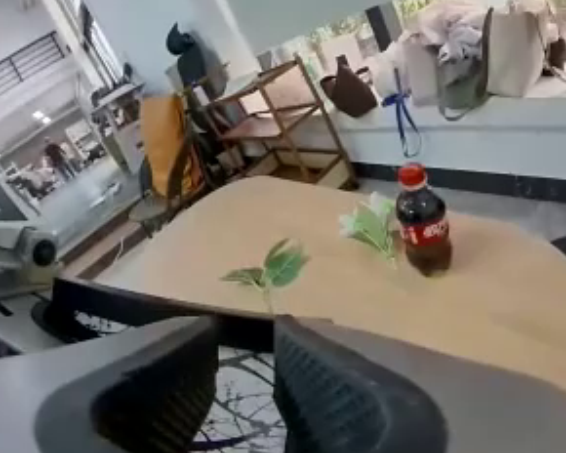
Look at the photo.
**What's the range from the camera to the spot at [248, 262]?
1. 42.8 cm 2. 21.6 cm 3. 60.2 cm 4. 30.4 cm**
3. 60.2 cm

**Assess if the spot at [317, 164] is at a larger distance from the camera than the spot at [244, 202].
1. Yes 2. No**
1. Yes

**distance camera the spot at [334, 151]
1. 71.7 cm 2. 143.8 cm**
2. 143.8 cm

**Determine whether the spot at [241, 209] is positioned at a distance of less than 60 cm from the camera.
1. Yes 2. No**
2. No

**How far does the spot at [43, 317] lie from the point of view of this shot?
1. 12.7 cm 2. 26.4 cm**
1. 12.7 cm

